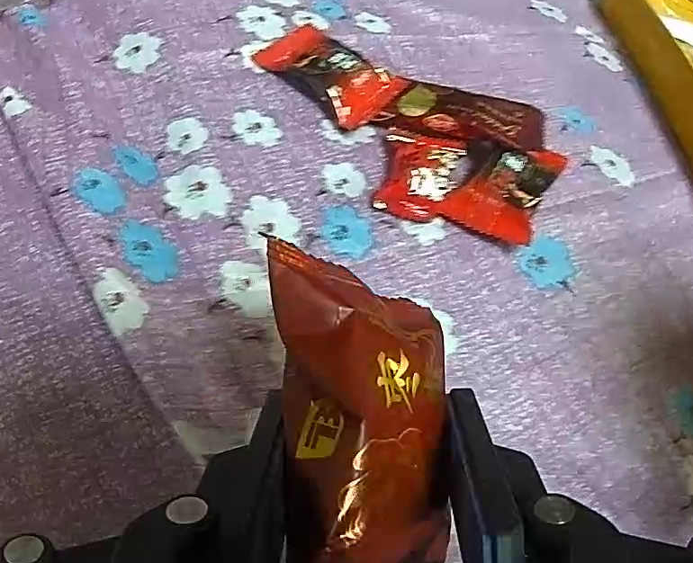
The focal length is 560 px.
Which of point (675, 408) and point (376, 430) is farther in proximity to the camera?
point (675, 408)

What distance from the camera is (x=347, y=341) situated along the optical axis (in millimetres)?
96

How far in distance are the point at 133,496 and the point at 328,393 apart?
0.08 m

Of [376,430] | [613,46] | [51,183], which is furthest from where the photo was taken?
[613,46]

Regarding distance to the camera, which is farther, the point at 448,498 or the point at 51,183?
the point at 51,183

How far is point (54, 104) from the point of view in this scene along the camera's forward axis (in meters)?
0.20

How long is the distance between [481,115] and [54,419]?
0.19 metres

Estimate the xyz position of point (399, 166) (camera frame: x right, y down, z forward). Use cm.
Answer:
(2.0, -4.3, 20.7)

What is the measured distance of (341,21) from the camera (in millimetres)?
264

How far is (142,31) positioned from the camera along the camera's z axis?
0.763 feet

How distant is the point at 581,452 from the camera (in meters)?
0.17

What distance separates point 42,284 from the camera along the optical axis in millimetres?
166

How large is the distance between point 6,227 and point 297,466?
147mm

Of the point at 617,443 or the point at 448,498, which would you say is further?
the point at 617,443

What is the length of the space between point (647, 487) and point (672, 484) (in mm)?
13

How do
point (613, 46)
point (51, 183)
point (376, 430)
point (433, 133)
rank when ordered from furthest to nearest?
point (613, 46), point (433, 133), point (51, 183), point (376, 430)

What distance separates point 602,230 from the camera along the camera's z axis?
0.743 feet

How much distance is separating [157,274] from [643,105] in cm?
28.8

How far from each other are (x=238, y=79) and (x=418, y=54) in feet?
0.31

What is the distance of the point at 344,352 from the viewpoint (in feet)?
0.32

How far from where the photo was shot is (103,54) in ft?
0.72

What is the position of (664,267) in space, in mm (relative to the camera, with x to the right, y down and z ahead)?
(145, -5, 224)

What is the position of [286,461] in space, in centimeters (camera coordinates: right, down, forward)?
(-1.1, 3.2, 9.6)
